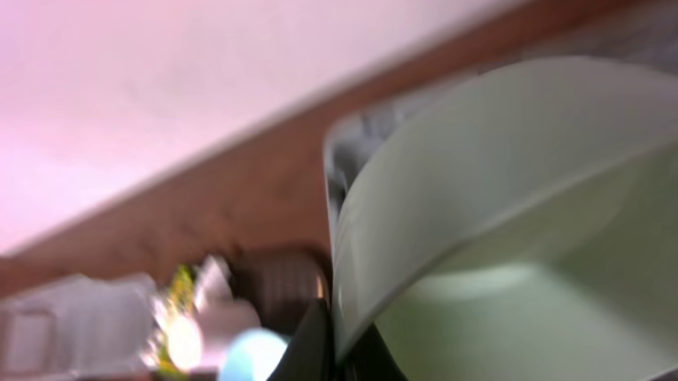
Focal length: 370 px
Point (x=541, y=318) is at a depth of 14 cm.
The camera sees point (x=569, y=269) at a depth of 15 cm.
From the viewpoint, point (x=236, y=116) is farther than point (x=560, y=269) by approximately 35 cm.
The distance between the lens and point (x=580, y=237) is 14 cm.
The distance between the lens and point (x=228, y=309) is 43 cm.
